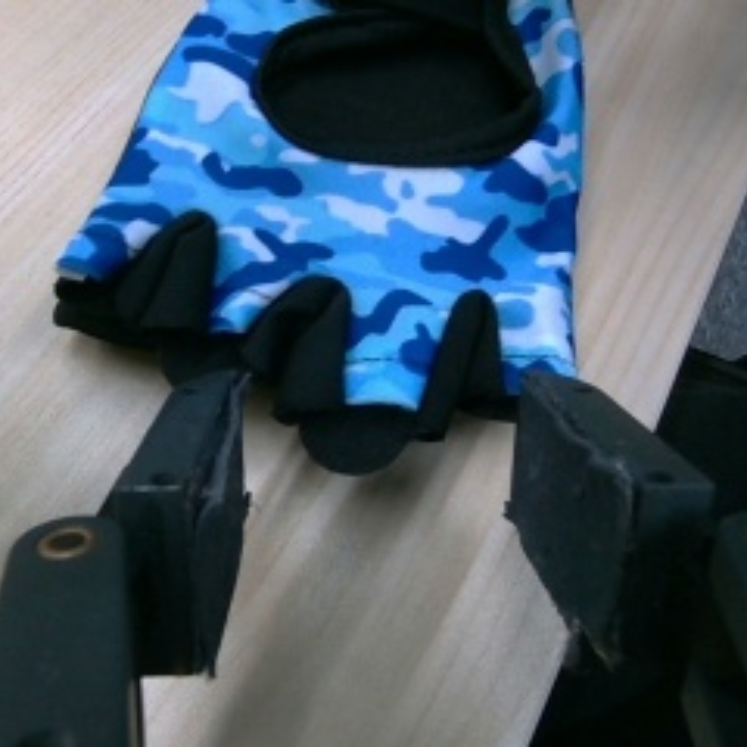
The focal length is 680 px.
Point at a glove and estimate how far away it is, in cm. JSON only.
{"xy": [325, 241], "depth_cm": 13.5}
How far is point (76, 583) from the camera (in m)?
0.061
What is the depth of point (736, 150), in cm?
16.4
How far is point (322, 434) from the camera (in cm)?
11.8
